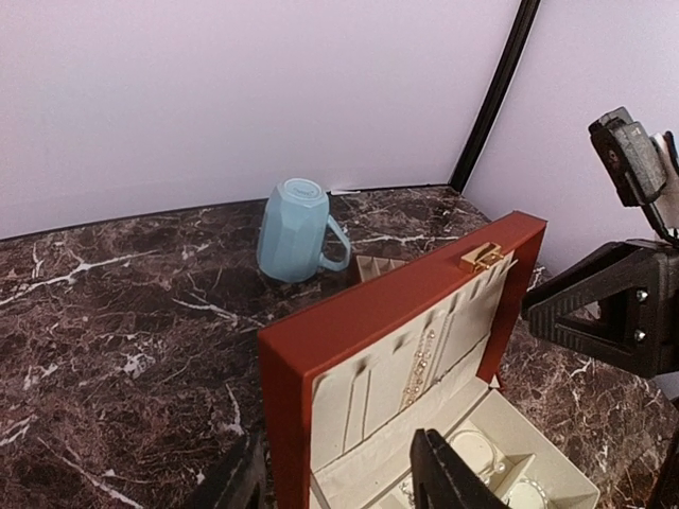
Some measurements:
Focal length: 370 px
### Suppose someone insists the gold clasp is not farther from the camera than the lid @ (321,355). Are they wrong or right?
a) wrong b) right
a)

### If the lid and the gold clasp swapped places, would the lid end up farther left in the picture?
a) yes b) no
b)

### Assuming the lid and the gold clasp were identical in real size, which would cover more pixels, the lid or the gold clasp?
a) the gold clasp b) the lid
b)

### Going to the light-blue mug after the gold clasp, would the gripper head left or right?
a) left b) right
a)

